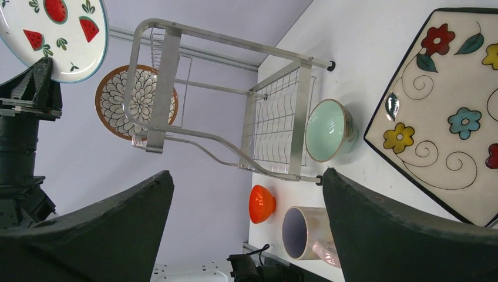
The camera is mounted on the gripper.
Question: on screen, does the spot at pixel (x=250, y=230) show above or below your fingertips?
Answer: The spot at pixel (x=250, y=230) appears below the fingertips in the shot.

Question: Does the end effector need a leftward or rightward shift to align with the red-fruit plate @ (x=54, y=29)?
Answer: Confirmed: left.

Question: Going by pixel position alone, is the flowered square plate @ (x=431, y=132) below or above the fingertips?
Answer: In the picture, the flowered square plate @ (x=431, y=132) is above the fingertips.

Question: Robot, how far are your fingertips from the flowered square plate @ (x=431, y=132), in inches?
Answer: approx 12.0 in

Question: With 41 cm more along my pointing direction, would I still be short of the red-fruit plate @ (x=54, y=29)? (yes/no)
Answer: no

